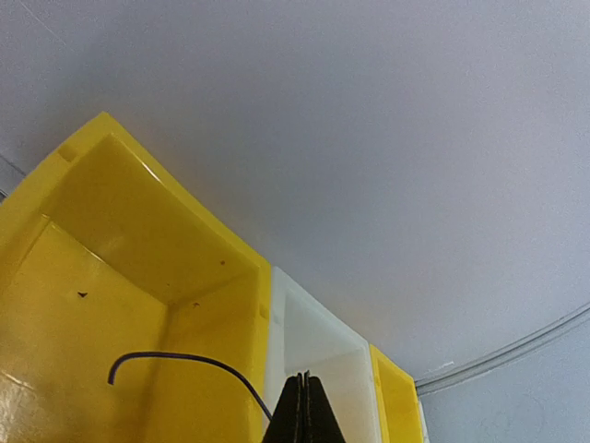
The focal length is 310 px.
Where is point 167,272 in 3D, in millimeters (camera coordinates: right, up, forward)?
(-73, -24, 158)

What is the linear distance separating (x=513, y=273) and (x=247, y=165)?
0.30m

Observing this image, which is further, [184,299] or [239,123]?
[184,299]

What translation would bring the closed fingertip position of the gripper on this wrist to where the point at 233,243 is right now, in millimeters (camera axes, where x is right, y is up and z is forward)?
(-35, 45, 60)

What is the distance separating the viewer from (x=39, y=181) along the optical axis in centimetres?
7.4

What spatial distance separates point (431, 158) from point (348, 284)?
0.13 m

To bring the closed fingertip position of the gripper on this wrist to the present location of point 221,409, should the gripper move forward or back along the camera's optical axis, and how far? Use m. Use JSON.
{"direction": "forward", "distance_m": 0.019}

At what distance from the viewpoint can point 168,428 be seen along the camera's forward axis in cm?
11.9

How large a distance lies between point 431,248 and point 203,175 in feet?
0.57

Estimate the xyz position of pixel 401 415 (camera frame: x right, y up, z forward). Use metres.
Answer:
(0.104, -0.195, 0.272)

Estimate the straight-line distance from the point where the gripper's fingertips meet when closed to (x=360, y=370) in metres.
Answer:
0.14

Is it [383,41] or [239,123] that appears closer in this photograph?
[383,41]

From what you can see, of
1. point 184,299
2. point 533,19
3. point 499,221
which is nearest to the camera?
point 533,19

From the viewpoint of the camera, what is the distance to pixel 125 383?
0.13 metres

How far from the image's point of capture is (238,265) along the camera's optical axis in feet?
0.52

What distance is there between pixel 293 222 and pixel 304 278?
0.06 meters

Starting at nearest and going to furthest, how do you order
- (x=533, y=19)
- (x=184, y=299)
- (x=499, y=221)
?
(x=533, y=19), (x=184, y=299), (x=499, y=221)

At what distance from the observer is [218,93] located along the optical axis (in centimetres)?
12.8

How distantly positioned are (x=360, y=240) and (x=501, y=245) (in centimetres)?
13.9

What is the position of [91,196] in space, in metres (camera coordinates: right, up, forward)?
(-0.096, 0.014, 0.120)

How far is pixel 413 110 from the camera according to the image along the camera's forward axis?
14.2 centimetres

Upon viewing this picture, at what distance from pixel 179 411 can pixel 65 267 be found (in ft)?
0.32

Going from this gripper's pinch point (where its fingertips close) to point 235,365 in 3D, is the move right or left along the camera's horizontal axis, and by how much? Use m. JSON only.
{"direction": "left", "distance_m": 0.030}

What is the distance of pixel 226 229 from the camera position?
15.3cm

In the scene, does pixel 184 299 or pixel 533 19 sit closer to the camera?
pixel 533 19

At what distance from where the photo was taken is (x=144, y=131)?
135 mm

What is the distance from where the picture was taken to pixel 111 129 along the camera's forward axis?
0.11 metres
